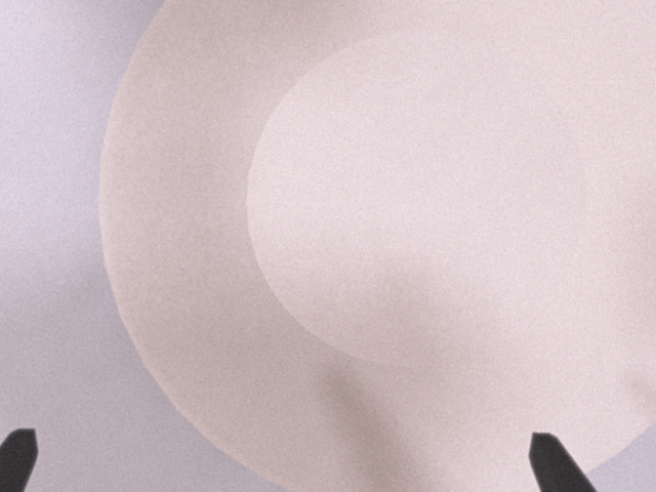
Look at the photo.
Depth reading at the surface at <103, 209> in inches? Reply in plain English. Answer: The camera sees the surface at <103, 209> at a depth of 7.7 inches.
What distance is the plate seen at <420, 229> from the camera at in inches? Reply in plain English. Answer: The depth of the plate seen at <420, 229> is 8.5 inches.
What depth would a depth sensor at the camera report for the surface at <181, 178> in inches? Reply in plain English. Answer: The camera is separated from the surface at <181, 178> by 8.0 inches.
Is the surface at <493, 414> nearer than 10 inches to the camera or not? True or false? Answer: True.
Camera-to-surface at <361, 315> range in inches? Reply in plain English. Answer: Relative to the camera, the surface at <361, 315> sits at a depth of 8.7 inches.
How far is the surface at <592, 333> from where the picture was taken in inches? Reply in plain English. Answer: The estimated depth of the surface at <592, 333> from the camera is 8.5 inches.
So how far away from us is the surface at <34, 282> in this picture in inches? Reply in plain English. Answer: The depth of the surface at <34, 282> is 8.7 inches.
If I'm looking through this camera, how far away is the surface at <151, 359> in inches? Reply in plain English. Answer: The camera sees the surface at <151, 359> at a depth of 8.0 inches.
